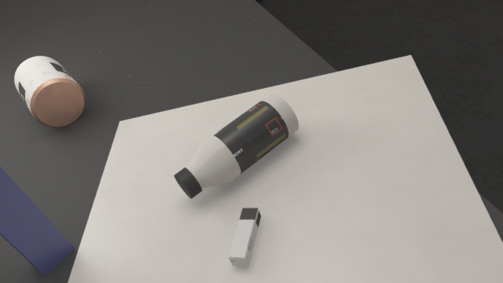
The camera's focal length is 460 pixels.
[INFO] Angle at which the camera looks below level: 40 deg
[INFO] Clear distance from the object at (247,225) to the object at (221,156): 3.9 cm
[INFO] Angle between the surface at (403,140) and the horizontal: 0 deg
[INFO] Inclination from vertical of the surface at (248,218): 90 deg
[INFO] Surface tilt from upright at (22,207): 0 deg
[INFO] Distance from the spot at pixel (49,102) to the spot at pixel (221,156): 30.4 cm
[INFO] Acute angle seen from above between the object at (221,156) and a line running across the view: 38 deg
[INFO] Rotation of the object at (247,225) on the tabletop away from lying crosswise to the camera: 77 deg
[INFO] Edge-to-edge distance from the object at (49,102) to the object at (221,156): 25.1 cm
